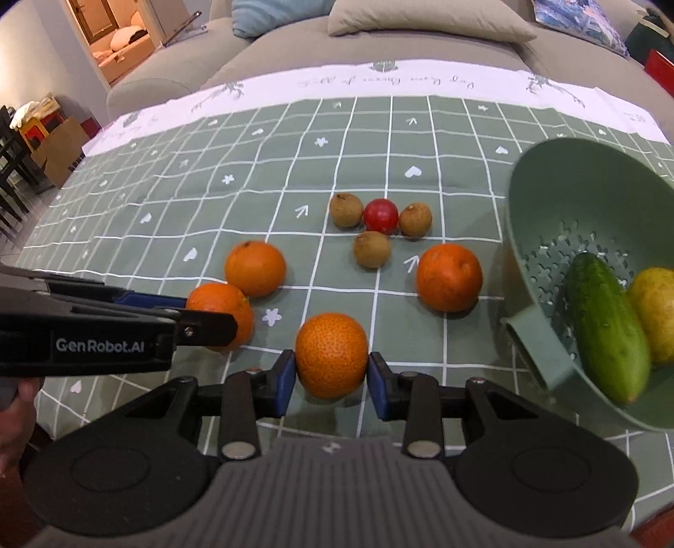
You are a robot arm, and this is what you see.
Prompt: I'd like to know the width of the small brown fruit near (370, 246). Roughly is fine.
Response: 25 millimeters

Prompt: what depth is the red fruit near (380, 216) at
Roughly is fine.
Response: 226 millimeters

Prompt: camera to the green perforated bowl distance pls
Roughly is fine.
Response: 180 millimeters

